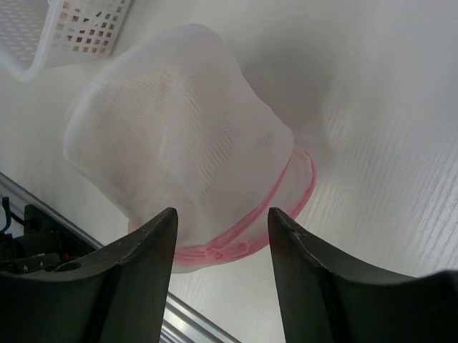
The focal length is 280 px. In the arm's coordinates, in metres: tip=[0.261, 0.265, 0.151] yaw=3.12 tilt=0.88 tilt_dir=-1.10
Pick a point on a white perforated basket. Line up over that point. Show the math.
White perforated basket: pixel (59, 32)
Spot straight below the gripper: (242, 202)
Offset right in the picture ~ -0.210 m
Offset up in the picture ~ 0.139 m
Picture right, in the arm's axes = (cos(yaw), sin(yaw)) = (cos(3.12), sin(3.12)) = (-1.000, 0.022)
Picture up, in the arm's axes = (-sin(yaw), cos(yaw)) = (-0.022, -1.000)
Move = offset right * picture right + offset up * picture up = -0.210 * (-1.000, 0.022) + 0.139 * (-0.022, -1.000) = (0.207, -0.144) m
Goal = tip + move = (0.261, 0.265) + (0.207, -0.144) = (0.468, 0.121) m
Distance to move = sqrt(0.207**2 + (-0.144)**2) = 0.252 m
Already lined up (within 0.02 m)? 0.252 >= 0.02, so no
